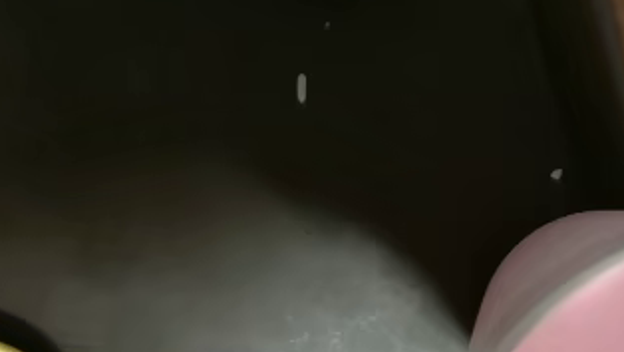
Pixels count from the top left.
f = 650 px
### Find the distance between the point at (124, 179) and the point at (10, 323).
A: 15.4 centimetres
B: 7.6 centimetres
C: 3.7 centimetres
C

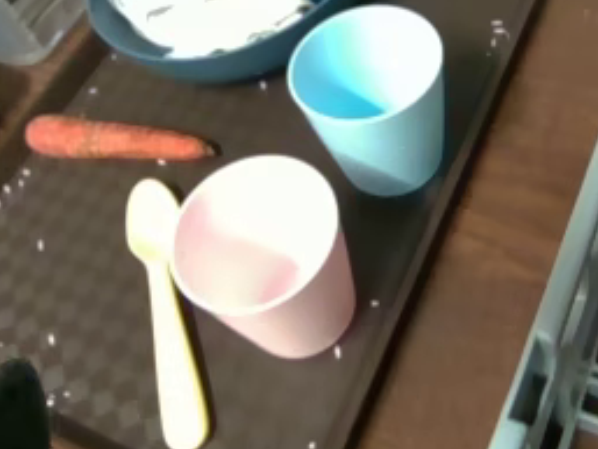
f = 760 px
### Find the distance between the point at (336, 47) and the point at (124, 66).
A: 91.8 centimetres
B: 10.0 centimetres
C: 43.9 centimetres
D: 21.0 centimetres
D

